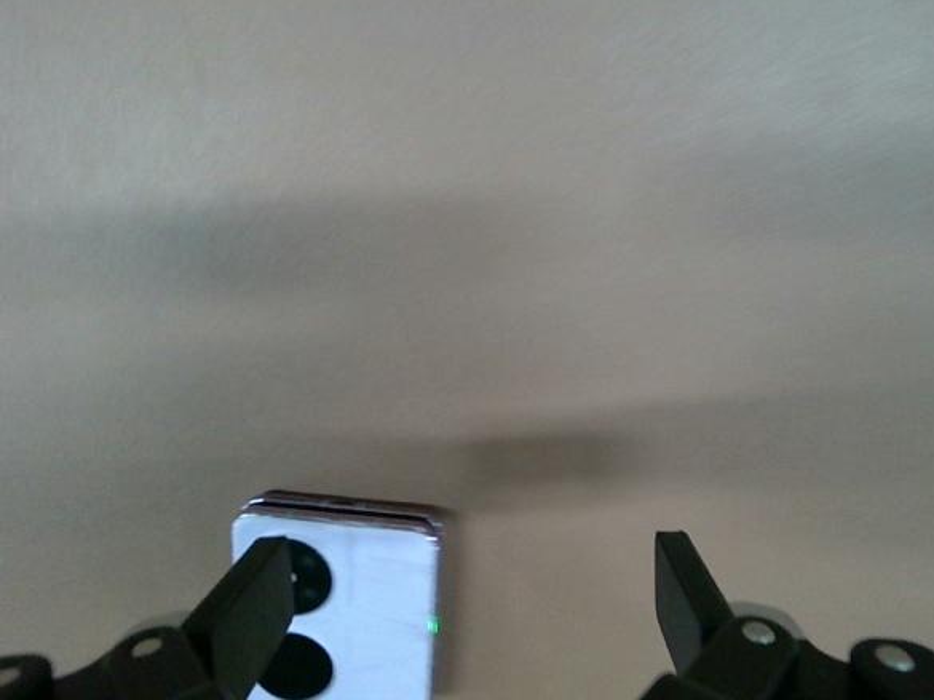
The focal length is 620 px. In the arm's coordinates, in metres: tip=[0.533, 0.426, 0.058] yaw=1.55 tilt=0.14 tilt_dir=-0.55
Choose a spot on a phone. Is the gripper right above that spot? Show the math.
Phone: pixel (360, 643)
Where the gripper would land: (494, 447)
Gap right in the image ≈ -0.049 m
Gap up in the image ≈ -0.070 m
Image right, in the arm's axes = (cos(yaw), sin(yaw)) = (cos(1.55), sin(1.55)) = (0.021, 1.000)
Image up, in the arm's axes = (-sin(yaw), cos(yaw)) = (-1.000, 0.021)
Move = gap right × image right + gap up × image up = -0.049 × (0.021, 1.000) + (-0.070) × (-1.000, 0.021) = (0.069, -0.050) m
Goal = tip + move = (0.533, 0.426) + (0.069, -0.050) = (0.602, 0.376) m
Distance to move = √(0.069² + (-0.050)²) = 0.085 m
Lined up (within 0.02 m)? 0.085 ≥ 0.02, so no
